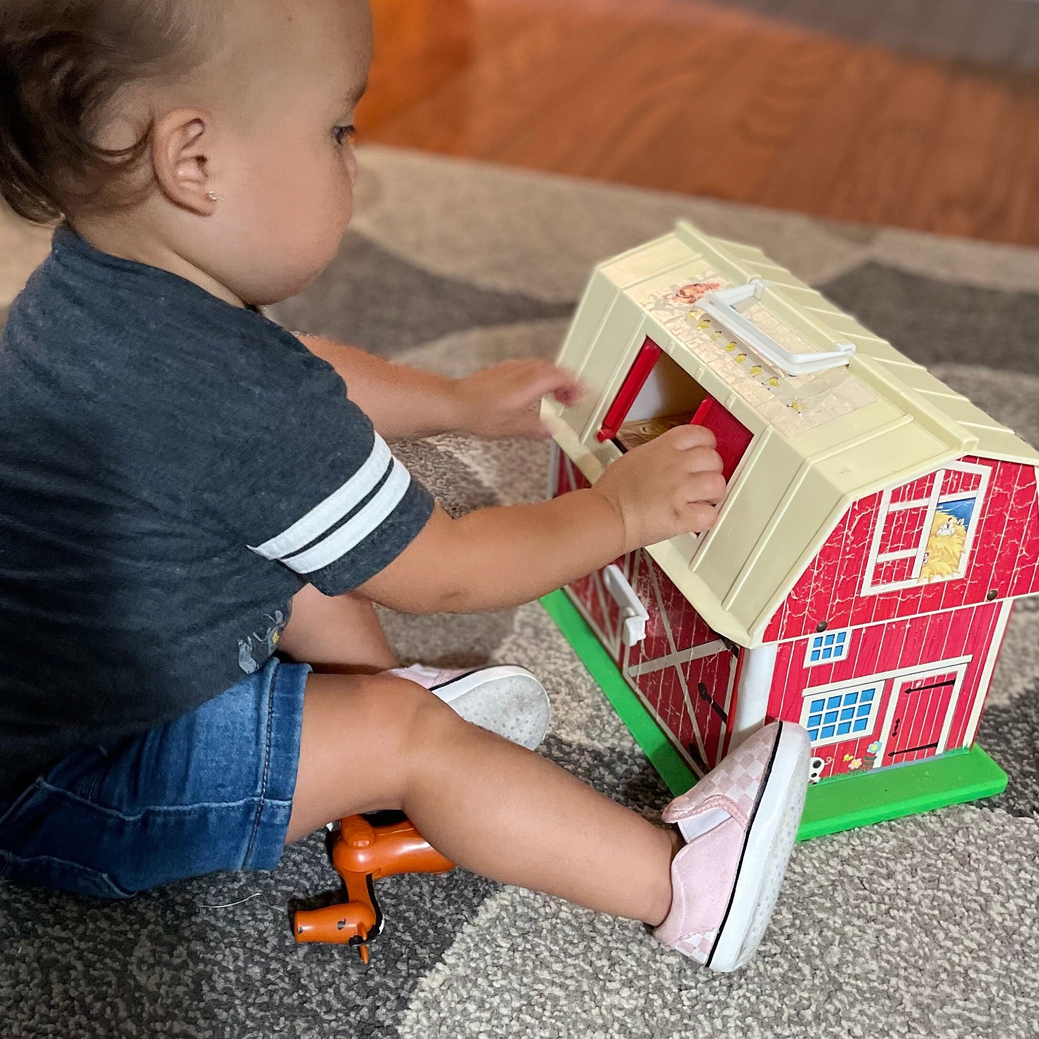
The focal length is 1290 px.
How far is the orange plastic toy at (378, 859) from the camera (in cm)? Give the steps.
Edge pixels: (410, 820), (299, 941)
Real size ≈ 8.9 cm
Size in pixels = √((410 - 299)² + (941 - 820)²) = 164 px
Distance from the camera = focal length · real size / size in pixels = 1290 · 8.9 / 164 = 70.0 cm
